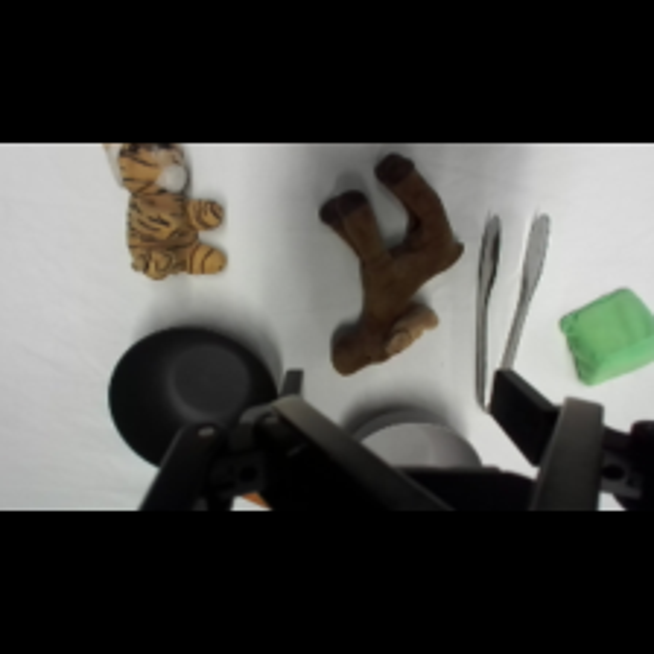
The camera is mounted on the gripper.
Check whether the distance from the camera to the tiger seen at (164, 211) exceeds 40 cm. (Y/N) N
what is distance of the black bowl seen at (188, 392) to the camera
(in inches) 16.6 in
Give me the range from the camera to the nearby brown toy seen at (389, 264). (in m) 0.342 m
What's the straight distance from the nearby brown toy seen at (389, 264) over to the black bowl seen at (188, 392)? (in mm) 278 mm
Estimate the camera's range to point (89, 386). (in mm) 419 mm
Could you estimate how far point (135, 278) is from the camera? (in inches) 15.2 in
